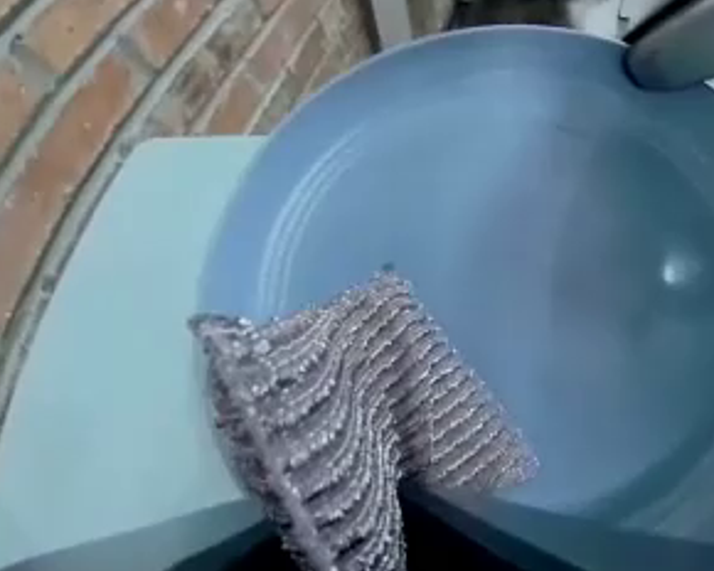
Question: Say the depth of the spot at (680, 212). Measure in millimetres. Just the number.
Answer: 130

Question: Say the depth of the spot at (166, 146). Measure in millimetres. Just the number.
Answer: 251

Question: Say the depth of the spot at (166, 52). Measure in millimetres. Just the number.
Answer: 283

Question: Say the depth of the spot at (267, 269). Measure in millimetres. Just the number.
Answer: 154

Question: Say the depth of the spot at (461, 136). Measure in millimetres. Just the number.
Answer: 163

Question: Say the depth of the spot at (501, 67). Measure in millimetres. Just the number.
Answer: 155

